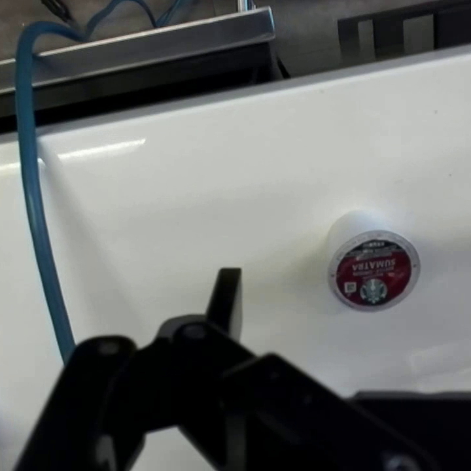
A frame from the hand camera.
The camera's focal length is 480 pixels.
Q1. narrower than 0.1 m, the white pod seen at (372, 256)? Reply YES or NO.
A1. YES.

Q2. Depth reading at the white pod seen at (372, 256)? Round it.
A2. Approximately 0.26 m.

